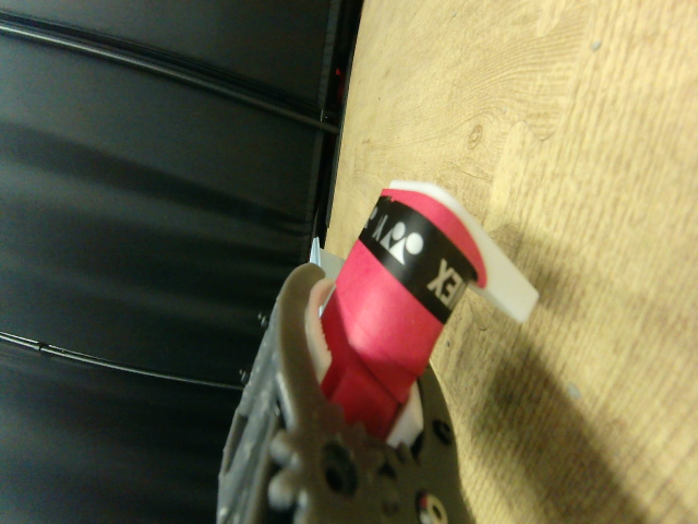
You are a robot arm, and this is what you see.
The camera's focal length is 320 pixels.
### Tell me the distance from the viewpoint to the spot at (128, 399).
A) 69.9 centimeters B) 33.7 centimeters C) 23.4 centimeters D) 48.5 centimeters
A

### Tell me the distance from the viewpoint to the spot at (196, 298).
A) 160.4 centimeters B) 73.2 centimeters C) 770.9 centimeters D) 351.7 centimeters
B

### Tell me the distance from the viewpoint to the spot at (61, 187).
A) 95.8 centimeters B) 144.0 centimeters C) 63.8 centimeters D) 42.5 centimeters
C

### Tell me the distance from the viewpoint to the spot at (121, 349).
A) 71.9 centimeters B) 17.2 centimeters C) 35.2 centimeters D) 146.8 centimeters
A

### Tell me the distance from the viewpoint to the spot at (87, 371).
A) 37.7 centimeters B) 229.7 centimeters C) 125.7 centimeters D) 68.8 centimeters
D

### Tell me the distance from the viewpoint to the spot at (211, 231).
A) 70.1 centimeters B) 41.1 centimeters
A

